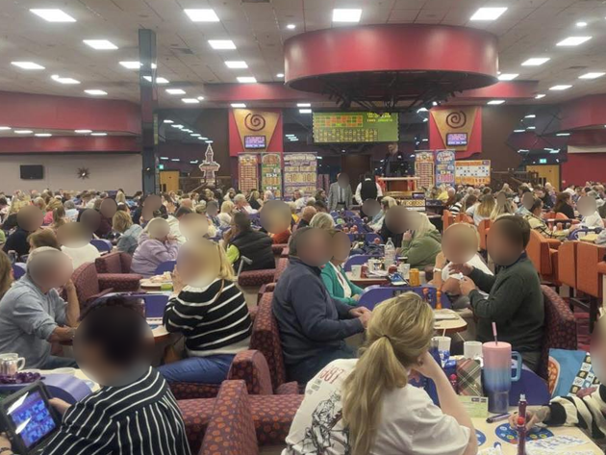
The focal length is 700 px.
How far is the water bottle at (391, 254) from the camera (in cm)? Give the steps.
Edges: (389, 238), (388, 269)
True span ≈ 27.4 cm
Apparent span = √((389 − 388)² + (269 − 238)²) = 31 px
Depth = focal length × true span / apparent span = 700 × 27.4 / 31 = 618.7 cm
